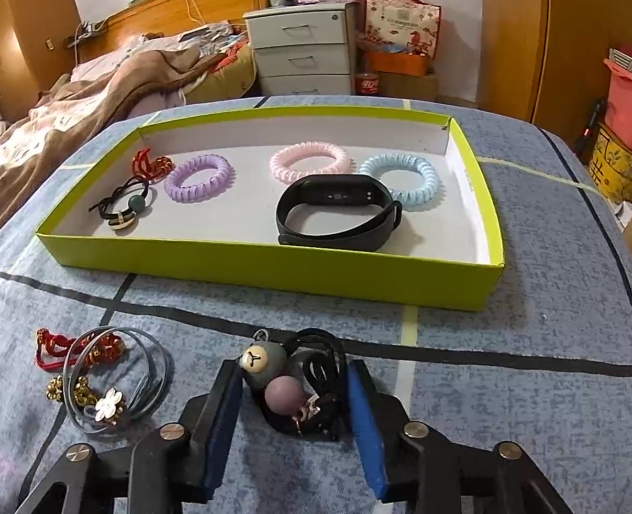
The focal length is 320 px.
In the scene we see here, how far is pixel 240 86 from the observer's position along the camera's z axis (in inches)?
44.13

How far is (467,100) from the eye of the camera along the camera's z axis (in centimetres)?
144.5

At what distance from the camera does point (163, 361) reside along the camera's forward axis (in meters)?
0.129

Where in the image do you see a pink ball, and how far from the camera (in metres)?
[288, 382], 0.108 metres

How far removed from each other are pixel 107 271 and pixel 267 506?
0.539ft

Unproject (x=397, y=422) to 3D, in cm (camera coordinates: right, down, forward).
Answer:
(2.3, 4.5, 7.8)

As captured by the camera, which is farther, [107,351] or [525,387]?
[107,351]

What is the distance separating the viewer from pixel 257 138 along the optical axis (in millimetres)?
251

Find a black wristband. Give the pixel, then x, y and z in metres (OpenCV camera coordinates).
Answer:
(340, 215), at (0.014, -0.024, 0.184)

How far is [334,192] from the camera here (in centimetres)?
18.1

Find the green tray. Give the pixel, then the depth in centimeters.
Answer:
(262, 262), 13.6 centimeters

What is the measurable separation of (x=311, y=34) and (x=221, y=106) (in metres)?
0.961

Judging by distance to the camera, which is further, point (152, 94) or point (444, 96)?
point (444, 96)

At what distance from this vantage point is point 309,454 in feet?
0.334

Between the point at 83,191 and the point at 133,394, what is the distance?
6.99 inches

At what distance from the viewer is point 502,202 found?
0.189m

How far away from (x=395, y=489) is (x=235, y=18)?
5.942 feet

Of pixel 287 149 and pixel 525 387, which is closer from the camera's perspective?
pixel 525 387

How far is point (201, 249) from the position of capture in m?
0.137

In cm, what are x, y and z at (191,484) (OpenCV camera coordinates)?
(-2.8, 5.1, 5.6)
